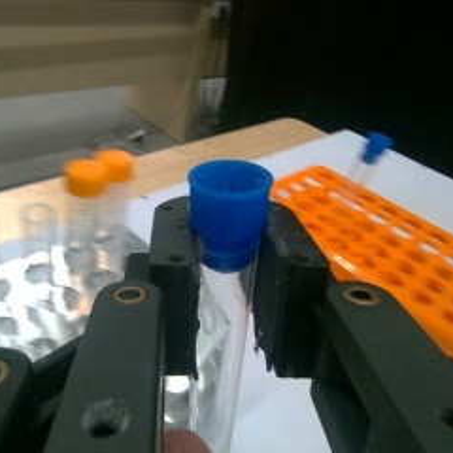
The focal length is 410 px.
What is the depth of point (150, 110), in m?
2.21
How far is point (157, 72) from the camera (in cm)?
180.6
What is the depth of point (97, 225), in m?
0.21
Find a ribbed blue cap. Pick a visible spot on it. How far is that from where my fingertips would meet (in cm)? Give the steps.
Where the fingertips would meet: at (213, 233), depth ≈ 11.2 cm
Ribbed blue cap: at (223, 231), depth ≈ 9.0 cm
Ahead = object depth - fingertip depth = 9.0 - 11.2 = -2.2 cm
Right of the fingertips ≈ 0.0 cm
Down from the fingertips ≈ -0.1 cm
Total distance = √(ahead² + right² + down²) = √((-2.2)² + 0.0² + (-0.1)²) = 2.2 cm
